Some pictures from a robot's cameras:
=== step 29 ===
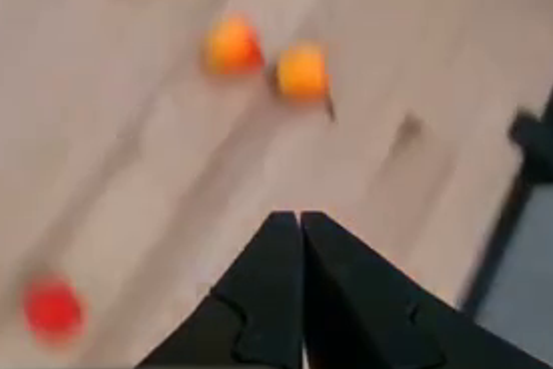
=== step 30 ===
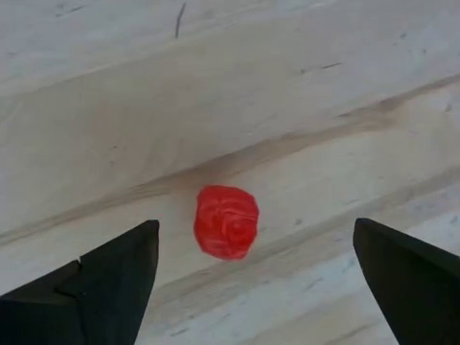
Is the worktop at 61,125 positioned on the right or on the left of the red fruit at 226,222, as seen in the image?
left
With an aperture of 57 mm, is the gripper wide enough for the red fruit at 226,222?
yes
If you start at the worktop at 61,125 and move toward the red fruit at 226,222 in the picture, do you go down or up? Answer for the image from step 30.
down
